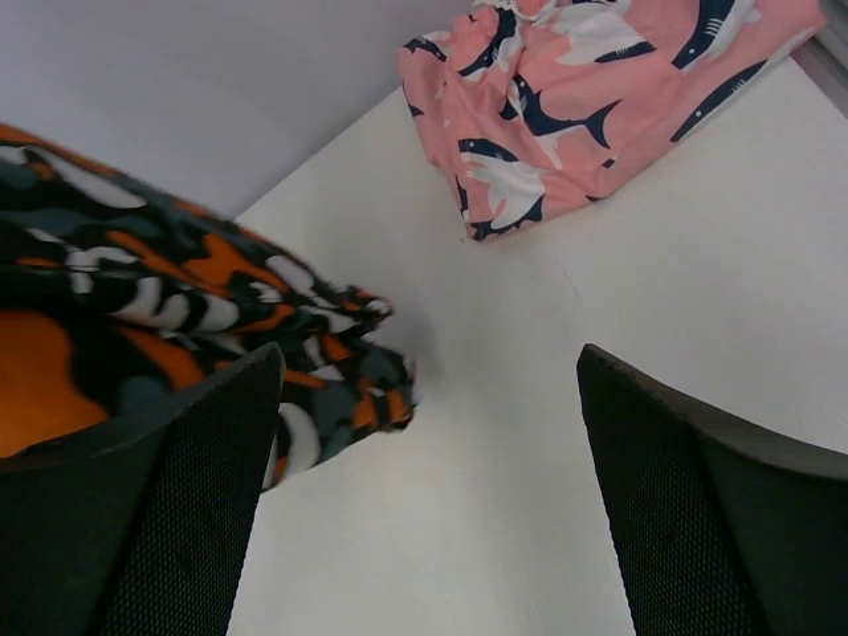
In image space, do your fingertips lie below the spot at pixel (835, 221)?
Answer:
Yes.
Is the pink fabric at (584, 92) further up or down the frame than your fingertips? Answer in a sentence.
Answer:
In the frame, the pink fabric at (584, 92) appears further up.
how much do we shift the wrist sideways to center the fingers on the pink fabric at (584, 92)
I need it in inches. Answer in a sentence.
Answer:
The lateral move that lines the hand up with the pink fabric at (584, 92) is 5.8 in to the right.
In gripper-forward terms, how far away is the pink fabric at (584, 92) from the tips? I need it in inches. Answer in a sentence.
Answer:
To be level with the pink fabric at (584, 92), the gripper must still advance 14.5 in.
